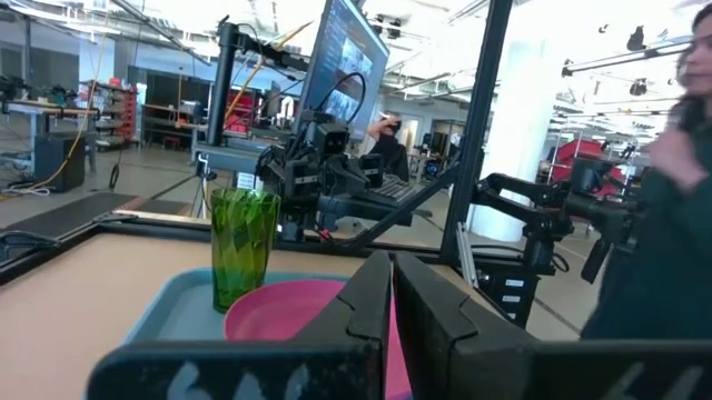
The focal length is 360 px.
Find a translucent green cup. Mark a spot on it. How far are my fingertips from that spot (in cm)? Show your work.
Where the fingertips would meet: pixel (392, 266), depth ≈ 11.0 cm
Translucent green cup: pixel (243, 207), depth ≈ 45.2 cm
Forward = object depth - fingertip depth = 45.2 - 11.0 = 34.2 cm
Right of the fingertips ≈ -15.6 cm
Down from the fingertips ≈ -1.5 cm
Distance = sqrt(forward^2 + right^2 + down^2) = sqrt(34.2^2 + (-15.6)^2 + (-1.5)^2) = 37.6 cm
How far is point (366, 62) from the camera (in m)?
1.299
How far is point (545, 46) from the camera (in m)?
3.726
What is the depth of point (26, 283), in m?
0.456
